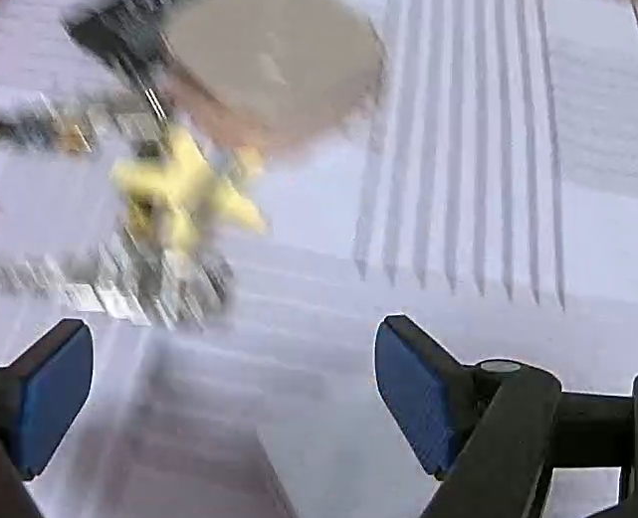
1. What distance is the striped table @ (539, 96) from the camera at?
Close to 29.9 cm.
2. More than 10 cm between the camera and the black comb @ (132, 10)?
Yes.
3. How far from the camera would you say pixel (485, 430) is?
Somewhere near 8.3 cm.
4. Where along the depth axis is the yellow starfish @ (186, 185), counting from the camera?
24.3 cm from the camera.
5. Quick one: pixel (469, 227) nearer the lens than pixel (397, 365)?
No.
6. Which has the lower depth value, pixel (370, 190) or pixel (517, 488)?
Pixel (517, 488) is the nearer one.
